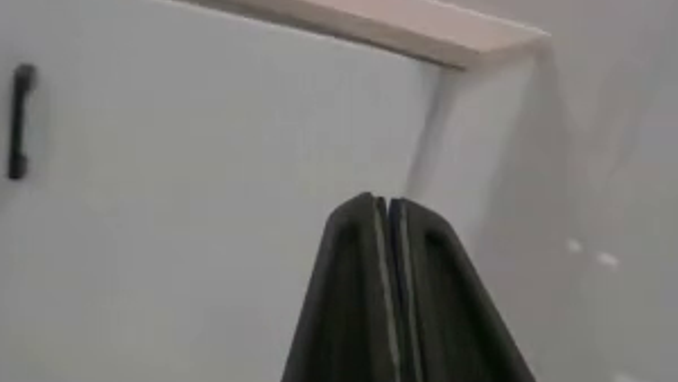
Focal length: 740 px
<question>Does the camera see point (652, 109) from a shorter distance than the cabinet door at (197, 267)? Return a boolean.</question>
<answer>false</answer>
<question>When you look at this picture and think about how far things are from the camera, which would you say is nearer, point (606, 23) or point (150, 32)?</question>
<answer>point (150, 32)</answer>
<question>From where this photo was taken, how far away is point (536, 256)?</question>
<answer>124.1 centimeters</answer>
